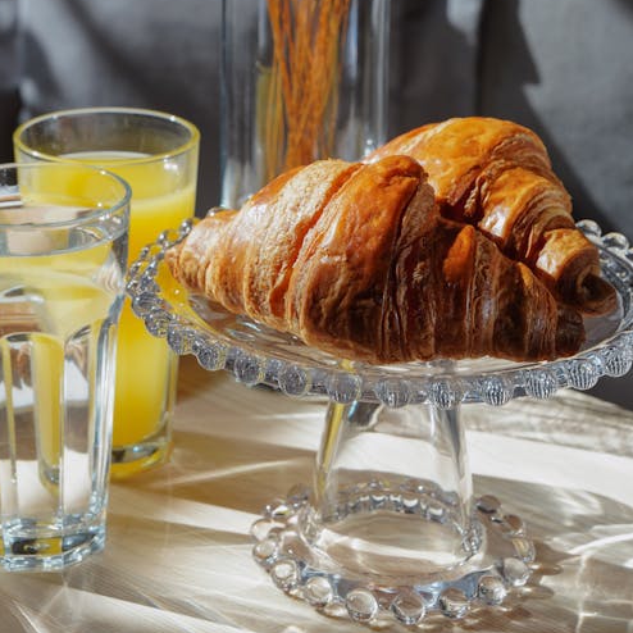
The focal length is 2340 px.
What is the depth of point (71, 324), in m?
0.944
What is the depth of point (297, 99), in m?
1.087
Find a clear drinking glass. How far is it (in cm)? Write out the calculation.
Position in the image: (30, 353)
Edges: (26, 168), (37, 568)
Size in pixels = √((37 - 26)² + (568 - 168)²) = 400 px
True size ≈ 16.1 cm
Distance from the camera = focal length × true size / size in pixels = 2340 × 16.1 / 400 = 94.2 cm
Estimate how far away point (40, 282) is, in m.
0.934
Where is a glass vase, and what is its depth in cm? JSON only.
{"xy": [301, 3], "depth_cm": 108.7}
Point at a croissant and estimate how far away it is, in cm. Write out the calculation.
Position in the image: (372, 268)
Edges: (191, 230), (579, 318)
Size in pixels = √((579 - 191)² + (318 - 230)²) = 398 px
True size ≈ 15.0 cm
Distance from the camera = focal length × true size / size in pixels = 2340 × 15.0 / 398 = 88.2 cm
